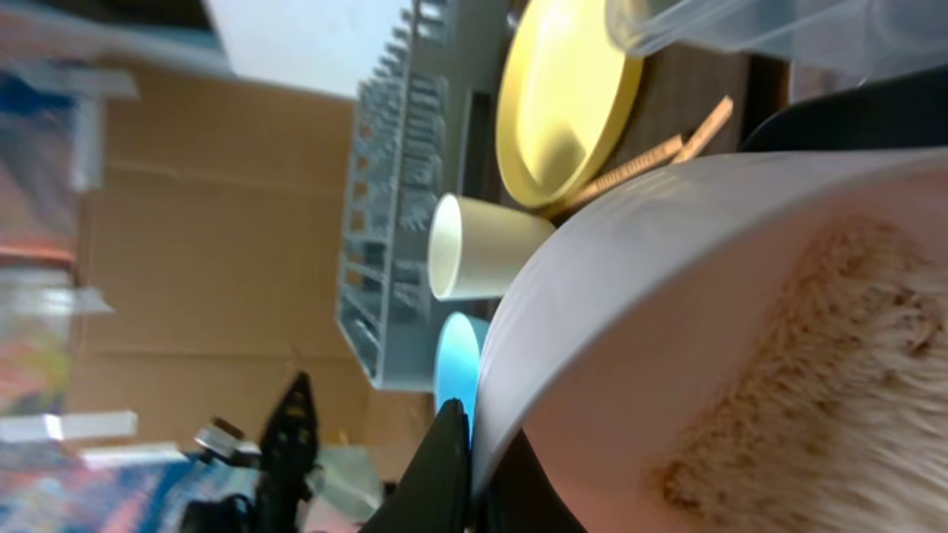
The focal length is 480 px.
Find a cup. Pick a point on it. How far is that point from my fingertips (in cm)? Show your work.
Where the fingertips would meet: at (468, 441), depth ≈ 9.5 cm
Cup: at (485, 239), depth ≈ 32.0 cm
Ahead = object depth - fingertip depth = 32.0 - 9.5 = 22.5 cm
Right of the fingertips ≈ 1.0 cm
Down from the fingertips ≈ -5.2 cm
Total distance = √(ahead² + right² + down²) = √(22.5² + 1.0² + (-5.2)²) = 23.1 cm
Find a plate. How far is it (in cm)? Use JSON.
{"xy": [571, 74], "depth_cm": 35.6}
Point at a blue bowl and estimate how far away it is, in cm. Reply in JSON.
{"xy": [455, 379], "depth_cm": 45.7}
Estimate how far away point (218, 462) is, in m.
0.55
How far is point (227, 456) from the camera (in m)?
0.54
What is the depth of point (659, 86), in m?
0.27
